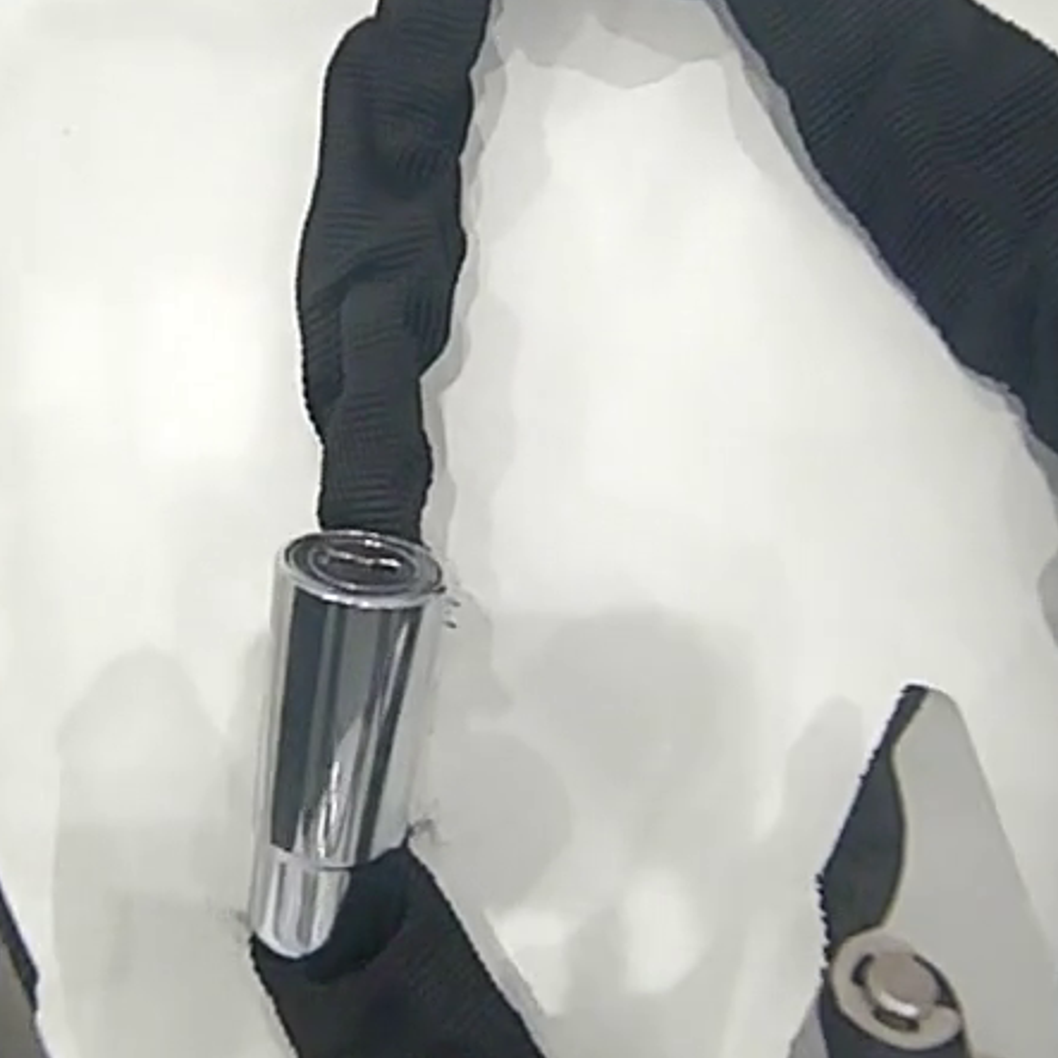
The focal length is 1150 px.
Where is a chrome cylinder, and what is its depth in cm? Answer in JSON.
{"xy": [357, 607], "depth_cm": 11.5}
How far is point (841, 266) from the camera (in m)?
0.16
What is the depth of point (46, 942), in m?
0.16
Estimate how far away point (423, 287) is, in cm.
15.4
